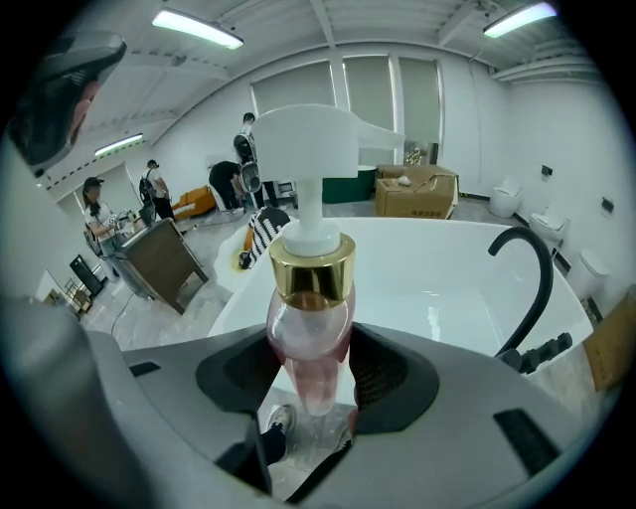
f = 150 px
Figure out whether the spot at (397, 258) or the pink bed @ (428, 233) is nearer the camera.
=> I can't see the pink bed here.
At which pixel can you see the white rectangular bathtub, and how far away, in centimeters?
=> (248, 282), 49 centimeters
